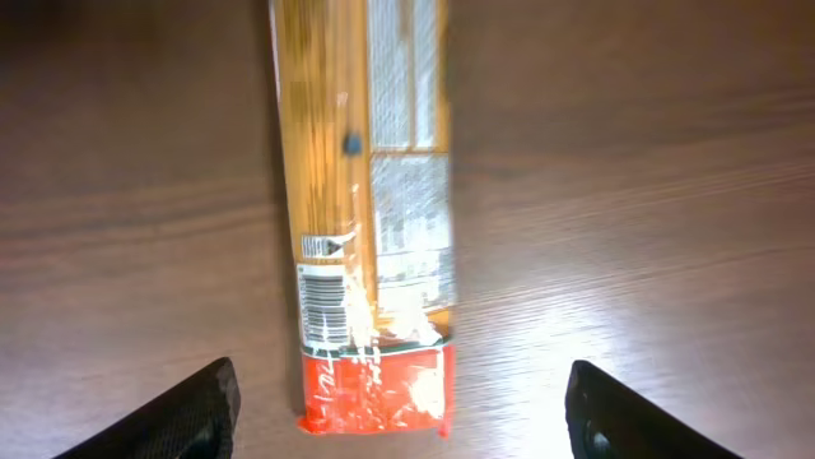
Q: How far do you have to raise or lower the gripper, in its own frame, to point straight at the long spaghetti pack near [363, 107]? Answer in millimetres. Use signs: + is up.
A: 42
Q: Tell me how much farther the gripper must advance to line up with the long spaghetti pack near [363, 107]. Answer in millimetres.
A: 125
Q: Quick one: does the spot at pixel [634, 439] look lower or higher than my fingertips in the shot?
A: lower
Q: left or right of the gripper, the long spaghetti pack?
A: left
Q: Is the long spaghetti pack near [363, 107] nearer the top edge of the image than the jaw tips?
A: yes
